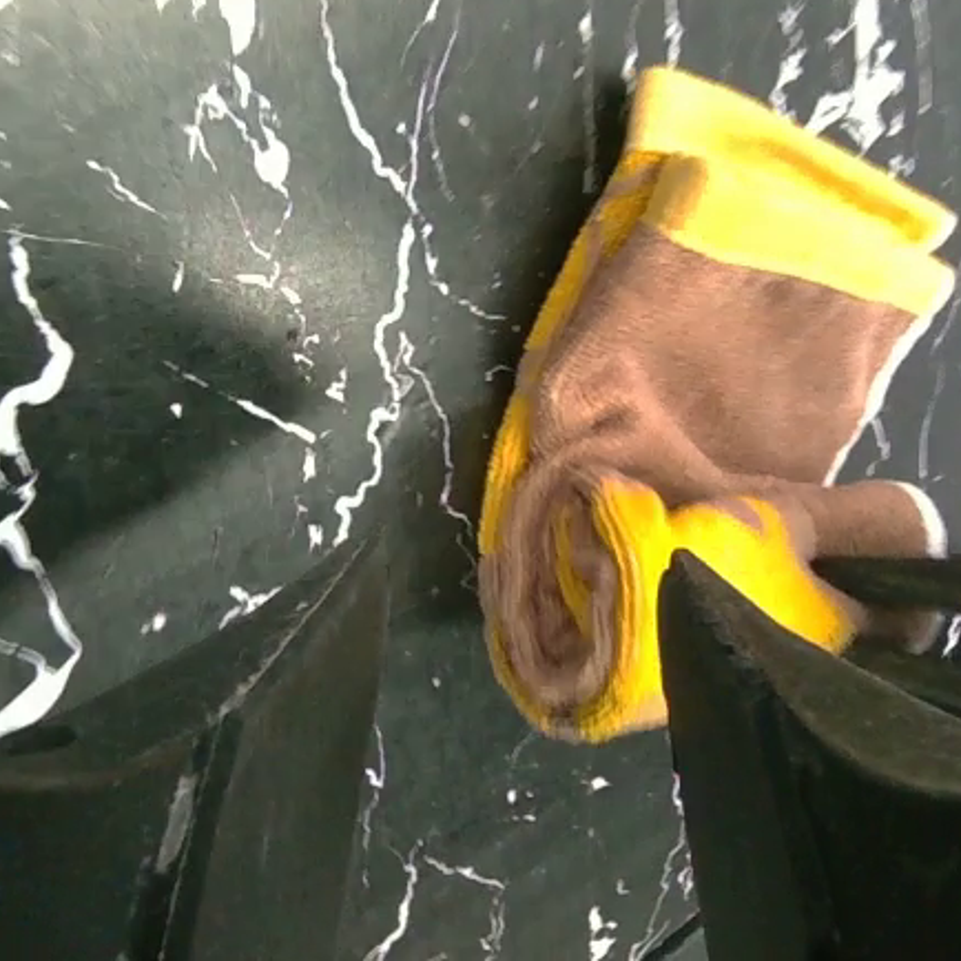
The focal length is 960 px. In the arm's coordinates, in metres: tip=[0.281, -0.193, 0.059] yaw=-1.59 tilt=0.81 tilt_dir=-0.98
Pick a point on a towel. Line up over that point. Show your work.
Towel: pixel (751, 286)
Spot straight below the gripper: (356, 453)
Gap right in the image ≈ 0.093 m
Gap up in the image ≈ 0.019 m
Image right, in the arm's axes = (cos(yaw), sin(yaw)) = (cos(-1.59), sin(-1.59)) = (-0.019, -1.000)
Image up, in the arm's axes = (-sin(yaw), cos(yaw)) = (1.000, -0.019)
Move = gap right × image right + gap up × image up = 0.093 × (-0.019, -1.000) + 0.019 × (1.000, -0.019) = (0.017, -0.093) m
Target = tip + move = (0.281, -0.193) + (0.017, -0.093) = (0.298, -0.286) m
Length of the move = √(0.017² + (-0.093)²) = 0.095 m
Lined up before moving (within 0.02 m)? 0.095 ≥ 0.02, so no
